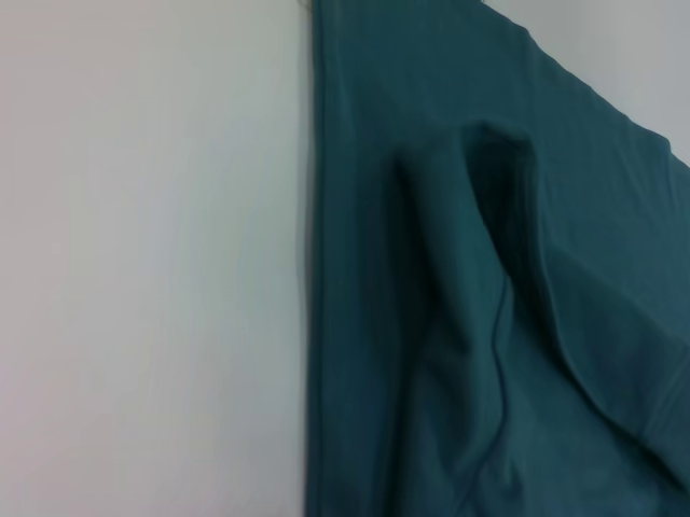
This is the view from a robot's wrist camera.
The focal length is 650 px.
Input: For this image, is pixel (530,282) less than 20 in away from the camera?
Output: yep
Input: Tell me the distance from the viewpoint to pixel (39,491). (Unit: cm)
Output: about 15.7 cm
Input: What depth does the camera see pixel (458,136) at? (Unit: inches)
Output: about 11.0 in
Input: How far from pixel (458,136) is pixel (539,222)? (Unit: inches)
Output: about 2.0 in
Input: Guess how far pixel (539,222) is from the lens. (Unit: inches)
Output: about 11.2 in
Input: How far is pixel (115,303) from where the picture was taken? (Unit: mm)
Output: about 189 mm
